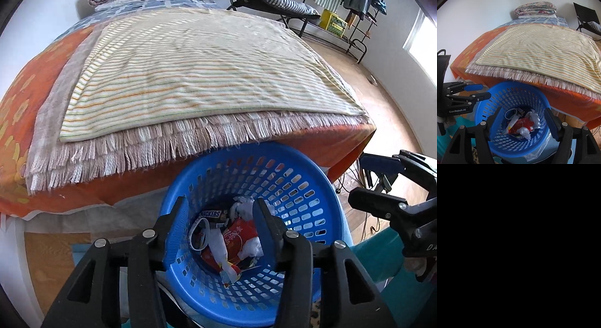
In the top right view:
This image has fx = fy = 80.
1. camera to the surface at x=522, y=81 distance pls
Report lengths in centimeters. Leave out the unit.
20.6
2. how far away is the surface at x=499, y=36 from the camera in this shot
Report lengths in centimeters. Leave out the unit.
44.6
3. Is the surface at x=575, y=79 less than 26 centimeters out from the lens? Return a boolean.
true
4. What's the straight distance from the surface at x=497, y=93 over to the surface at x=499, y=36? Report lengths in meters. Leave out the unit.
0.379
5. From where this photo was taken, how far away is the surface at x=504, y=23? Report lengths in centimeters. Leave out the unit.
106.4
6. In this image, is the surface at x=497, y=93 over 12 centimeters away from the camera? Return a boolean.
true
